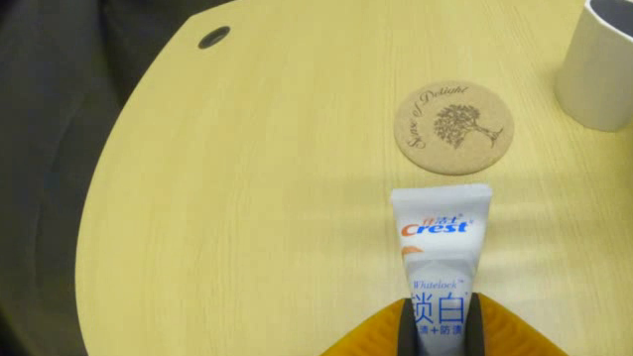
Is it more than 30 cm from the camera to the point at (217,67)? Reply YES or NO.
YES
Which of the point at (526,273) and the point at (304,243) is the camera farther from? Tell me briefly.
I'd go with the point at (304,243).
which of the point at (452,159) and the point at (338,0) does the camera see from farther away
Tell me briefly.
The point at (338,0) is deeper.
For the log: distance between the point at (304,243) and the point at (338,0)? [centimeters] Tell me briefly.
Best guess: 34.8 cm.
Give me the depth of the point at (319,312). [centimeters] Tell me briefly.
18.5 cm from the camera.
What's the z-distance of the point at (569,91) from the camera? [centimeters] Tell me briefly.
About 17.2 cm.
